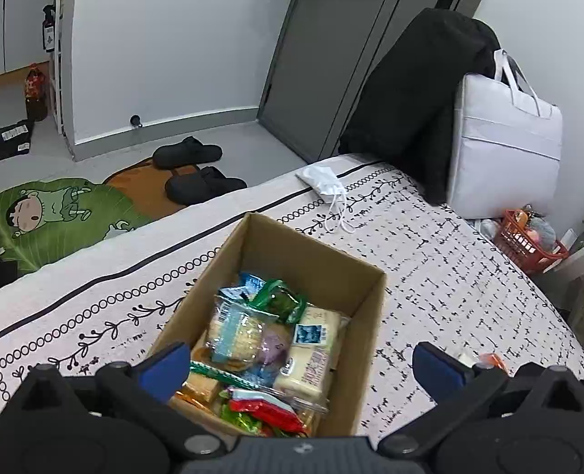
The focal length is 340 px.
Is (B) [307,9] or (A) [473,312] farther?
(B) [307,9]

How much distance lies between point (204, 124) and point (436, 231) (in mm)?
1208

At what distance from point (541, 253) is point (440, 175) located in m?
0.24

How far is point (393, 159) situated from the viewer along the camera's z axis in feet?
2.11

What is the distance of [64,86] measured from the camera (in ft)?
3.25

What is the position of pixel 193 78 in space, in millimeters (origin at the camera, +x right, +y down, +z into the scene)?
(-405, -661, 1256)

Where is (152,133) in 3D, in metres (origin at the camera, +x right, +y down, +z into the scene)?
(-0.574, -0.436, 1.279)

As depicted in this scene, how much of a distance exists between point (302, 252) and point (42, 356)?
29.3cm

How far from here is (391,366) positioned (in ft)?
1.16

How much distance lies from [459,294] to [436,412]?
44.5 centimetres

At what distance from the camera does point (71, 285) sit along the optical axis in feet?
1.04

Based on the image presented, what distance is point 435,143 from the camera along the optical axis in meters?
0.56

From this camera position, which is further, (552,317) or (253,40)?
(253,40)

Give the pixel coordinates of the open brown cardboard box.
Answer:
[281,320]

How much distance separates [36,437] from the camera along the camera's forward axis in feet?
0.15

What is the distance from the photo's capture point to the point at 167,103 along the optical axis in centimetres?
125.8

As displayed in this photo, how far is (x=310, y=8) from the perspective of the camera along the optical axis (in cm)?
120.8

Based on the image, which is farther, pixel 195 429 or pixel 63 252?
pixel 63 252
